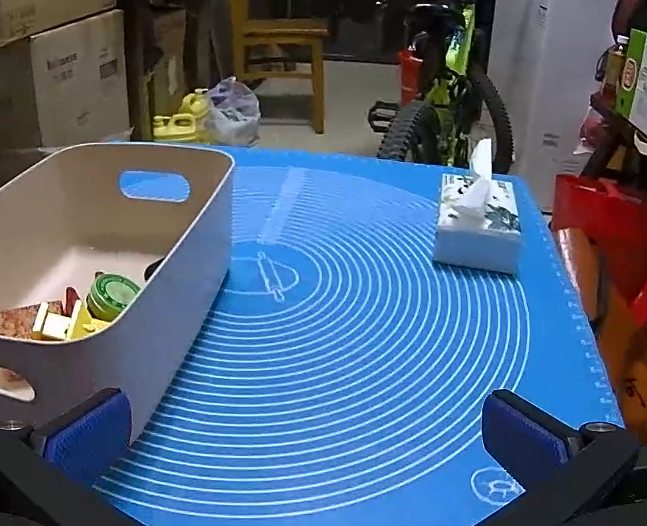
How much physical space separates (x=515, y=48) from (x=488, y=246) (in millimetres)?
1405

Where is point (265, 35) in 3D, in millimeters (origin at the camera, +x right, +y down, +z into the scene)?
(-233, -913, 2073)

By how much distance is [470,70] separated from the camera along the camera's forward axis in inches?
58.38

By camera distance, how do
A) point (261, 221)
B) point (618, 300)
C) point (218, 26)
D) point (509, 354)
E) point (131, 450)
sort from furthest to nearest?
point (218, 26)
point (618, 300)
point (261, 221)
point (509, 354)
point (131, 450)

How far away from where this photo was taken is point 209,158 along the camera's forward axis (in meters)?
0.524

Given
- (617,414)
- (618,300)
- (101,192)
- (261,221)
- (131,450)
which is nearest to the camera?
(131,450)

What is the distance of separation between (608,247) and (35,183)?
1.150 meters

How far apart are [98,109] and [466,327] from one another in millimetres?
1140

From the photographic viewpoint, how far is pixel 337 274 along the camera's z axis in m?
0.566

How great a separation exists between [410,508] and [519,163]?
155.8 cm

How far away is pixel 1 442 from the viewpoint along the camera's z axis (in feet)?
0.253

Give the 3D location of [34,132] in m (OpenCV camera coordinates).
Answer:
(-0.639, -0.291, 1.075)

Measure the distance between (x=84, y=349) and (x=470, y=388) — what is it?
0.298 meters

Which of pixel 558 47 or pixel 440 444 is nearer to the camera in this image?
pixel 440 444

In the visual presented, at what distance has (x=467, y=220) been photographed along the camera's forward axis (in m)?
0.562

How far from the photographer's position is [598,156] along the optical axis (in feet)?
4.302

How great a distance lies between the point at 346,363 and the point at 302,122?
207.0 cm

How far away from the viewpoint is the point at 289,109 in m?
2.542

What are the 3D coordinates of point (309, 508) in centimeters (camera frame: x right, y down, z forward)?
(-0.9, 15.8, 33.0)

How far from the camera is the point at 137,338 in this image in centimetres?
32.7

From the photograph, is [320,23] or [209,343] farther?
[320,23]

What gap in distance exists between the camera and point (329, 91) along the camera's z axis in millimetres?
2798
